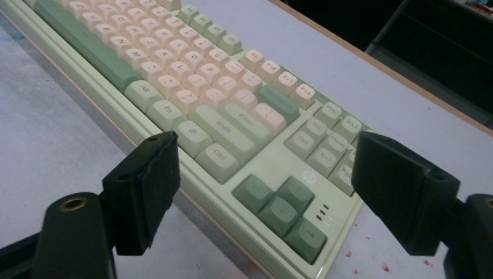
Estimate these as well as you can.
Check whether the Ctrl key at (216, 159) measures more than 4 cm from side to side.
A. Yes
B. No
B
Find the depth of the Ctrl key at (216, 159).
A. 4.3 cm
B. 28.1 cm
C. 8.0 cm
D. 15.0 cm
D
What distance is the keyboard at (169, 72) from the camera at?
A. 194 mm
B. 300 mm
A
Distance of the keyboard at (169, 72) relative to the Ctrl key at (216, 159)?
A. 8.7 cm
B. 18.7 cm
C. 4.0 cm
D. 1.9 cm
A
